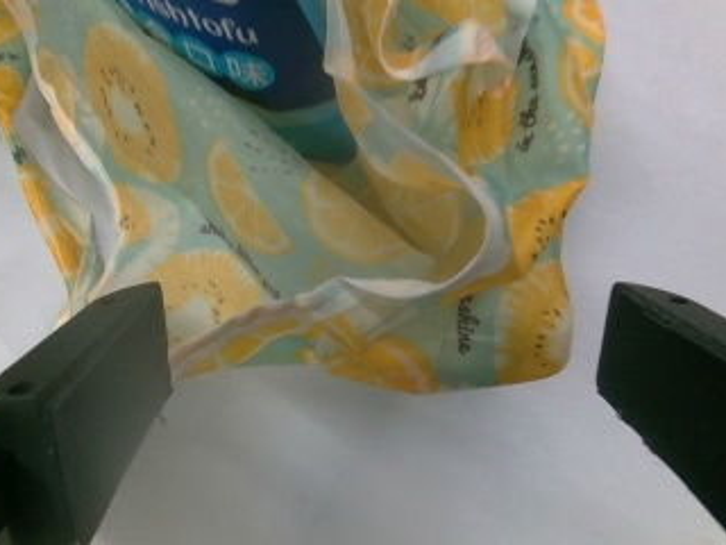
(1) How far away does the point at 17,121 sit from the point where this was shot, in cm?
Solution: 21.1
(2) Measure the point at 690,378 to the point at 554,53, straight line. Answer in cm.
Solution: 8.2
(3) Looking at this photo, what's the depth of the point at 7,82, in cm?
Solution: 21.3
